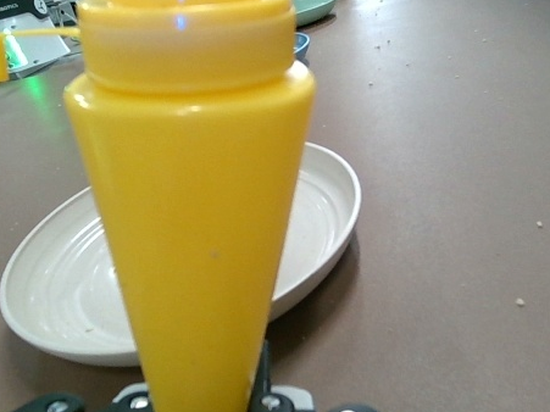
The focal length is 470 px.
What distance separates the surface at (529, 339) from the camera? I'd estimate 0.179 m.
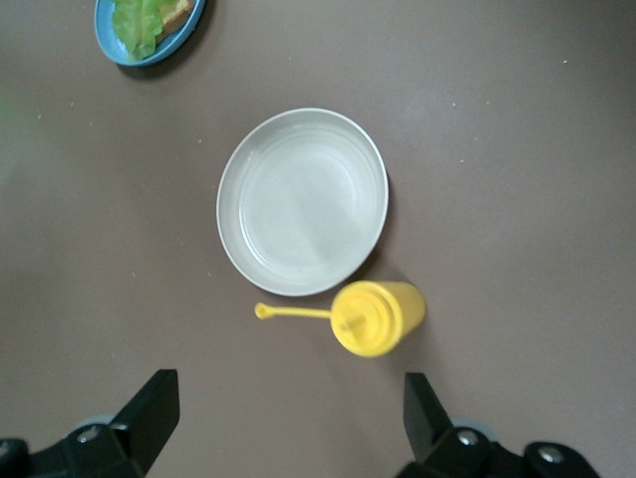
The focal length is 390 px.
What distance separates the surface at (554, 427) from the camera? I'd estimate 0.311 m.
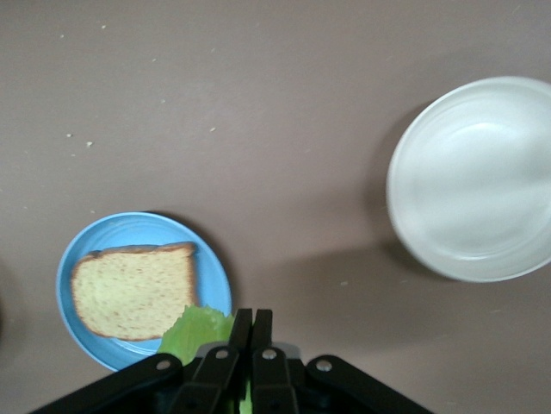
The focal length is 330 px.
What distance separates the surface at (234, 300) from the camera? I'd estimate 0.396 m.
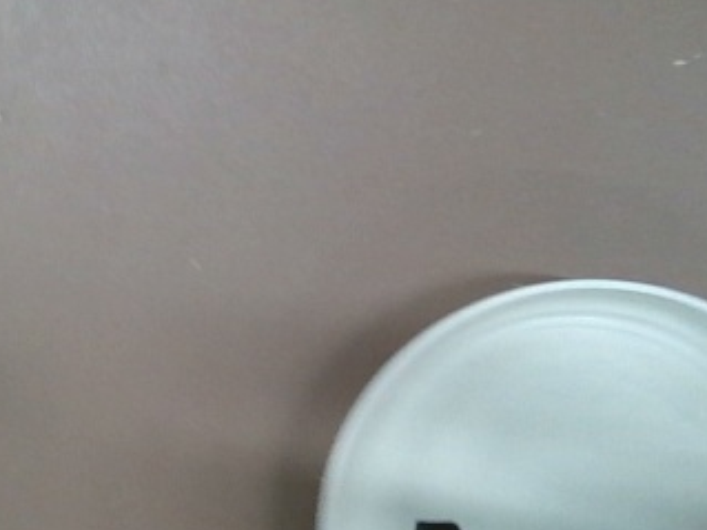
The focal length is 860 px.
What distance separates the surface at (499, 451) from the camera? I'd estimate 0.346 m.
